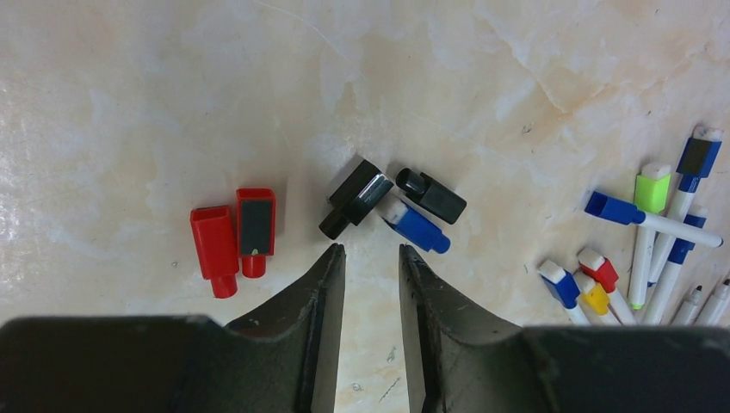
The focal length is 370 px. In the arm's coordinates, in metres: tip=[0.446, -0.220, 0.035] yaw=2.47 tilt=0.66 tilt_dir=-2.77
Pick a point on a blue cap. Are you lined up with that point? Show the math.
Blue cap: pixel (609, 208)
Spot straight below the gripper: (357, 239)
Error right in the picture ≈ 0.144 m
Error up in the picture ≈ 0.001 m
Picture right, in the arm's axes = (cos(yaw), sin(yaw)) = (cos(2.47), sin(2.47)) = (-0.783, 0.622)
Picture up, in the arm's axes = (-sin(yaw), cos(yaw)) = (-0.622, -0.783)
Move = error right × picture right + error up × picture up = 0.144 × (-0.783, 0.622) + 0.001 × (-0.622, -0.783) = (-0.113, 0.089) m
Goal = tip + move = (0.446, -0.220) + (-0.113, 0.089) = (0.333, -0.131) m
Length of the move = √((-0.113)² + 0.089²) = 0.144 m
Lined up (within 0.02 m)? 0.144 ≥ 0.02, so no
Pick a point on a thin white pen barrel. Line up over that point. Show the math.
Thin white pen barrel: pixel (670, 273)
Spot straight below the gripper: (357, 239)
Error right in the picture ≈ 0.227 m
Error up in the picture ≈ -0.057 m
Picture right, in the arm's axes = (cos(yaw), sin(yaw)) = (cos(2.47), sin(2.47)) = (-0.783, 0.622)
Picture up, in the arm's axes = (-sin(yaw), cos(yaw)) = (-0.622, -0.783)
Move = error right × picture right + error up × picture up = 0.227 × (-0.783, 0.622) + (-0.057) × (-0.622, -0.783) = (-0.142, 0.186) m
Goal = tip + move = (0.446, -0.220) + (-0.142, 0.186) = (0.304, -0.034) m
Length of the move = √((-0.142)² + 0.186²) = 0.234 m
Lined up already (within 0.02 m)? 0.234 ≥ 0.02, so no
